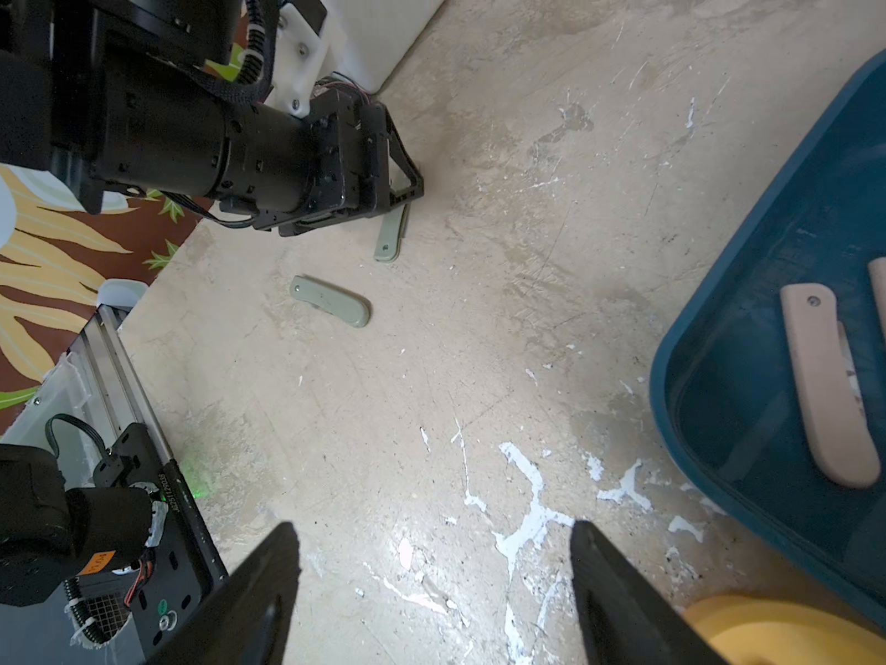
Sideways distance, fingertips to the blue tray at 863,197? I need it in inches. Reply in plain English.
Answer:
From here, 9.8 in to the right.
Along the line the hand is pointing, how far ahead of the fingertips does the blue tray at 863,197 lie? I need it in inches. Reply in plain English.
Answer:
Looks like 6.5 in.
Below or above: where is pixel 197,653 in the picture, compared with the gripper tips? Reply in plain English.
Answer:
In the picture, pixel 197,653 is below the gripper tips.
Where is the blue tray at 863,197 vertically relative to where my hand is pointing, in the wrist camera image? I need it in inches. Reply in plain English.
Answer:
2.2 in up in the tool frame.
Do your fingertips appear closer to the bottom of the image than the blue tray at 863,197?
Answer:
Yes.
